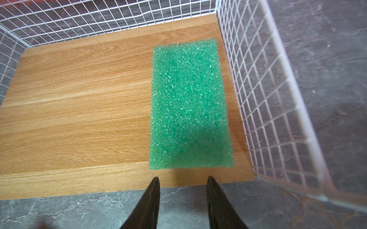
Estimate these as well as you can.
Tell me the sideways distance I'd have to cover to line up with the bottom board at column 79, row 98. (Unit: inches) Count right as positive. -4.7
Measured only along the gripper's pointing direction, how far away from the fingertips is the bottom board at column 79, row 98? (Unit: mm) 84
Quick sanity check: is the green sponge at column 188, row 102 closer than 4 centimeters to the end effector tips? No.
